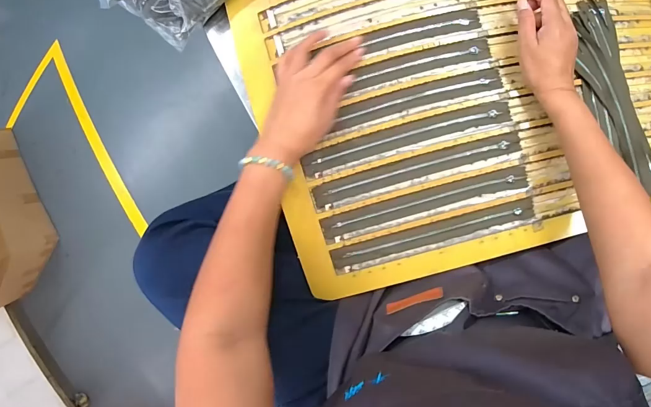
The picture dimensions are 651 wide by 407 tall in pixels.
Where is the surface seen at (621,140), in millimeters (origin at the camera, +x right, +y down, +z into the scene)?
(370, -98, 376)

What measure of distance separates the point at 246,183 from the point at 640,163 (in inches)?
19.08

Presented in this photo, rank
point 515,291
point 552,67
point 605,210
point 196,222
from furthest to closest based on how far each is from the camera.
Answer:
point 196,222, point 515,291, point 552,67, point 605,210

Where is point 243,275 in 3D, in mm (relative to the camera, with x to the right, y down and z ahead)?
(-78, 65, 349)

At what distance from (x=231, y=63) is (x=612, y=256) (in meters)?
0.498

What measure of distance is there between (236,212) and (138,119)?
0.966 metres

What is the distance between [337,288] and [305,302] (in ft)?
0.151

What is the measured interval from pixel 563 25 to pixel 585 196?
0.636 feet

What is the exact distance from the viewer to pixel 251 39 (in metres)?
0.460

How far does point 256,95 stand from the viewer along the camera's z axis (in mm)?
470

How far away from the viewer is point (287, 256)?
1.570 ft

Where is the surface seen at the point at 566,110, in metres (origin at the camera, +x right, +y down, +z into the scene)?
(0.251, -0.109, 0.341)

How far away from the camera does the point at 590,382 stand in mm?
184

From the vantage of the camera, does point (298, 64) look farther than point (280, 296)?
No

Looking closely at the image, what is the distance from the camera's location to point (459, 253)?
1.441 feet

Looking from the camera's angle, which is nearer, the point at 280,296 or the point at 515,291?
the point at 515,291

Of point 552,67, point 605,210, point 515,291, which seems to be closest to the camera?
point 605,210

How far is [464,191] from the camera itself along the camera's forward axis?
0.436m

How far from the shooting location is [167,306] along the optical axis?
0.438 meters

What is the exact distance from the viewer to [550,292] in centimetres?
38.9

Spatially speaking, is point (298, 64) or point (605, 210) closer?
point (605, 210)

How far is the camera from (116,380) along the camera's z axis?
4.356 feet

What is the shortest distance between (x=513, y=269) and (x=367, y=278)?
188 millimetres
